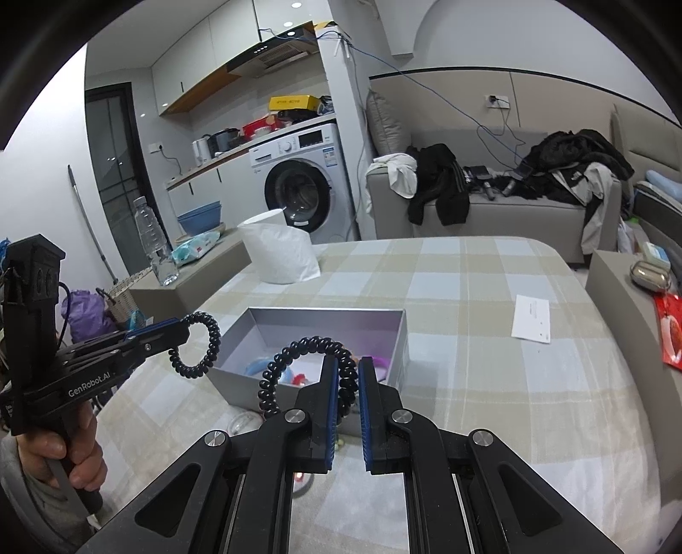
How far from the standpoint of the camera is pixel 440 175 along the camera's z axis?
1.162 meters

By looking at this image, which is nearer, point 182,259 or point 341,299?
point 341,299

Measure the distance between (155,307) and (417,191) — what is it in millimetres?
1134

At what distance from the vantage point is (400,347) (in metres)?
0.205

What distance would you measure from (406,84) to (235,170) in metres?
1.346

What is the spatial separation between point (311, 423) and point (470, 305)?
11.57 inches

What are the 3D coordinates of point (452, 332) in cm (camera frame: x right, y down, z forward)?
(11.7, 4.1, 28.0)

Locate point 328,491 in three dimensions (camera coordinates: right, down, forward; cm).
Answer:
(-1.6, 14.7, 15.7)

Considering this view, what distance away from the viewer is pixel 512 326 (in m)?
0.261

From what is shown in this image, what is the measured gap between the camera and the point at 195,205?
187.5cm

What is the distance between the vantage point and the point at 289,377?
0.854ft

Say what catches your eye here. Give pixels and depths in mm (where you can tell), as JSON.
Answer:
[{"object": "pale blue ring", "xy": [260, 366]}, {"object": "white card", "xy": [532, 318], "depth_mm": 261}]

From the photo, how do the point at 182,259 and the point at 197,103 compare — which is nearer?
the point at 182,259

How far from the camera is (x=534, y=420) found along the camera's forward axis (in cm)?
16.2

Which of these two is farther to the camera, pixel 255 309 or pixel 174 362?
pixel 255 309

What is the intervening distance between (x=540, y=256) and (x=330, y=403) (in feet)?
1.536

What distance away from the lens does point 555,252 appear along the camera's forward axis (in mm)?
378

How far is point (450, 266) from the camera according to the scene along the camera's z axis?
408 millimetres
